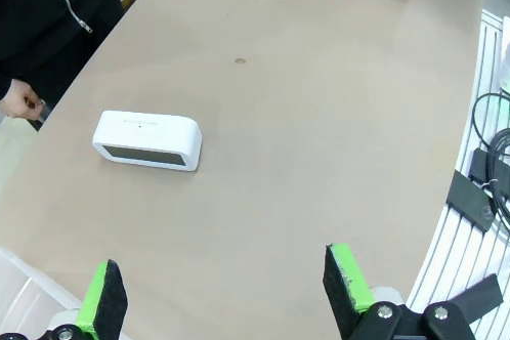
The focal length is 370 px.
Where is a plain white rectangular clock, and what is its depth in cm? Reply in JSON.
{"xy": [147, 139], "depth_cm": 45.0}
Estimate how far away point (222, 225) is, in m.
0.469
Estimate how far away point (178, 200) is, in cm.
49.1
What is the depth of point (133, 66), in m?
0.582
